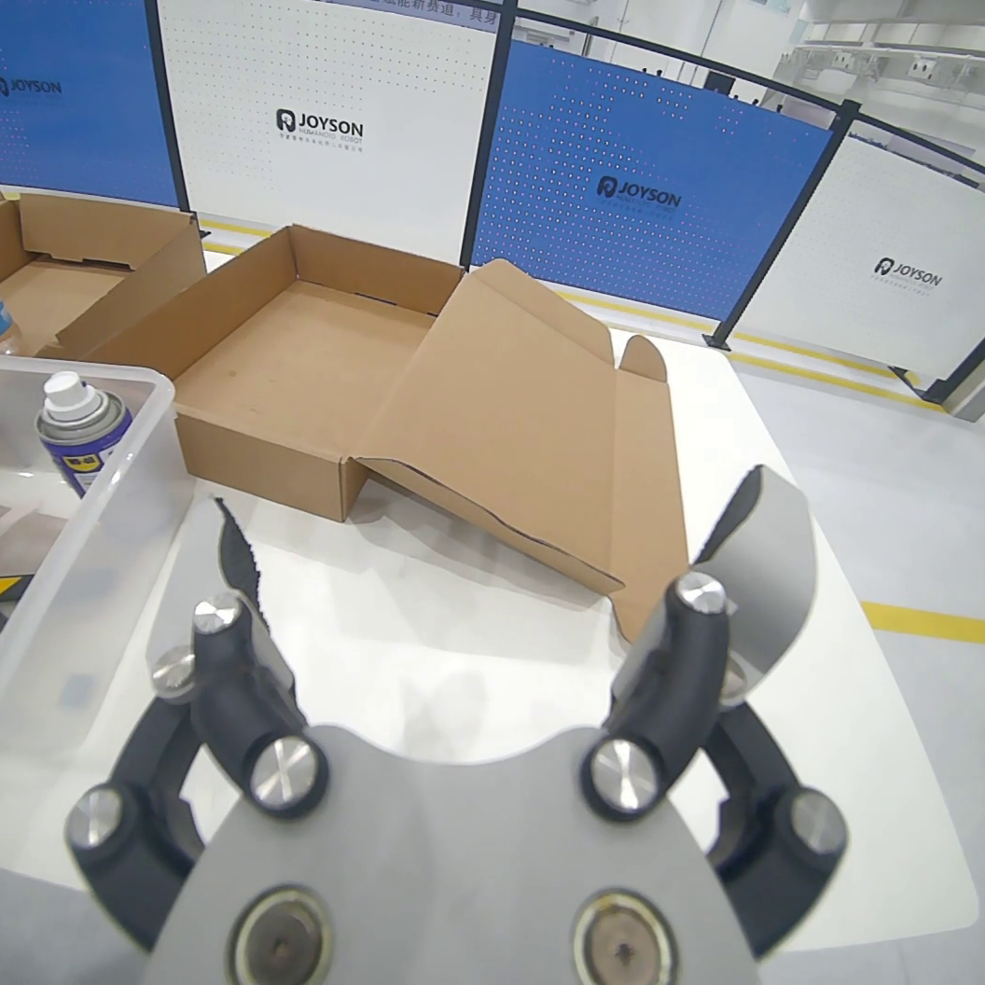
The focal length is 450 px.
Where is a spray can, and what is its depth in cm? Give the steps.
Position in the image: (80, 422)
Endpoints: (53, 458), (97, 389)
Apparent size = sqrt((97 - 53)^2 + (458 - 389)^2) = 82 px
Real size ≈ 4.2 cm
Distance = focal length * real size / apparent size = 450 * 4.2 / 82 = 23.0 cm
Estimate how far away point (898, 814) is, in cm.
24.6
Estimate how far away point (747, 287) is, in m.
2.148
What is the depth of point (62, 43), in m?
1.698
